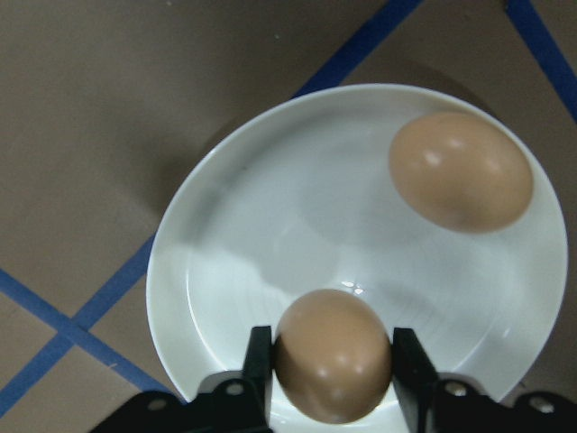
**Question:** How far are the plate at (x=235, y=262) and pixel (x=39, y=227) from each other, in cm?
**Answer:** 8.5 centimeters

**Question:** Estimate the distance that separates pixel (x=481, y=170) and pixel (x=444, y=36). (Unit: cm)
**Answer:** 5.8 centimeters

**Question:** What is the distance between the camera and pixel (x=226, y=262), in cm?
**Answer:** 18.5 centimeters

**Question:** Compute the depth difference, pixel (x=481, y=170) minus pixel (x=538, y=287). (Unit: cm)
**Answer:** -5.1 centimeters

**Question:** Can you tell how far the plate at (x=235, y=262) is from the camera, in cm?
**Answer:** 18.5 centimeters

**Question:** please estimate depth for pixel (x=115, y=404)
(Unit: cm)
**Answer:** 21.3 centimeters

